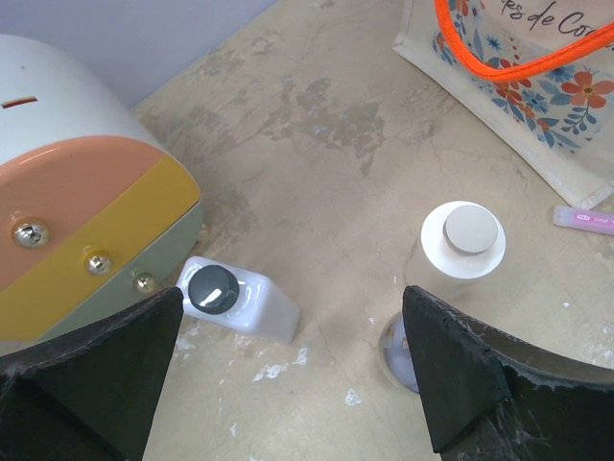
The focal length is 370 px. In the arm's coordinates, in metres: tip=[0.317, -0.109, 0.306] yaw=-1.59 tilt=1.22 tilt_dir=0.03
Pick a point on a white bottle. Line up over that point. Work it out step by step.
White bottle: pixel (235, 298)
Where the gripper would land: (339, 354)
Error right in the image ≈ -0.065 m
Error up in the image ≈ 0.028 m
Image right, in the arm's axes = (cos(yaw), sin(yaw)) = (cos(-1.59), sin(-1.59)) = (-0.019, -1.000)
Image up, in the arm's axes = (-sin(yaw), cos(yaw)) = (1.000, -0.019)
Move = error right × image right + error up × image up = -0.065 × (-0.019, -1.000) + 0.028 × (1.000, -0.019) = (0.029, 0.064) m
Target = tip + move = (0.317, -0.109) + (0.029, 0.064) = (0.346, -0.045) m
Distance to move = √(0.029² + 0.064²) = 0.070 m
Lined up to begin with (within 0.02 m)? 0.070 ≥ 0.02, so no
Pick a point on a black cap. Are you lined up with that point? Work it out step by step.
Black cap: pixel (214, 285)
Where the gripper would land: (339, 354)
Error right in the image ≈ -0.078 m
Error up in the image ≈ 0.035 m
Image right, in the arm's axes = (cos(yaw), sin(yaw)) = (cos(-1.59), sin(-1.59)) = (-0.019, -1.000)
Image up, in the arm's axes = (-sin(yaw), cos(yaw)) = (1.000, -0.019)
Move = error right × image right + error up × image up = -0.078 × (-0.019, -1.000) + 0.035 × (1.000, -0.019) = (0.036, 0.077) m
Target = tip + move = (0.317, -0.109) + (0.036, 0.077) = (0.353, -0.032) m
Distance to move = √(0.036² + 0.077²) = 0.085 m
Lined up (within 0.02 m)? 0.085 ≥ 0.02, so no
